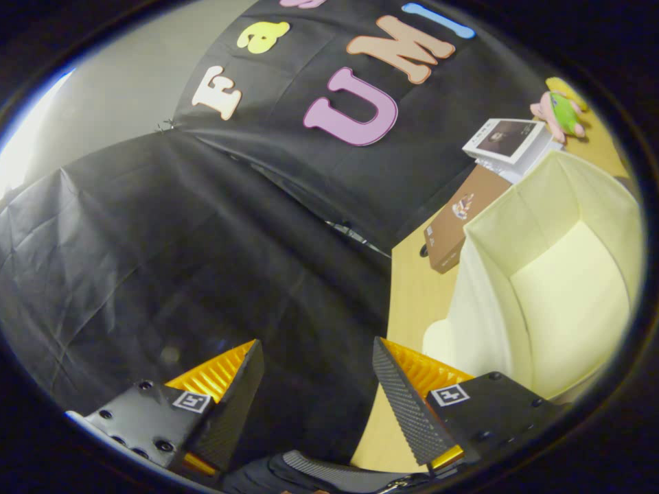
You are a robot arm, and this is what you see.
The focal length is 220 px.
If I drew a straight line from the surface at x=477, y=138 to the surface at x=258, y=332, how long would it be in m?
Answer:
0.922 metres
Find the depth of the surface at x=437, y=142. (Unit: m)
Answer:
0.652 metres
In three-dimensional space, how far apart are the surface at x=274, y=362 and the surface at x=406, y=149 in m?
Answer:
0.889 metres
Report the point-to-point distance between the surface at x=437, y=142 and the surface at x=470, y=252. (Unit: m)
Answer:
0.636 metres
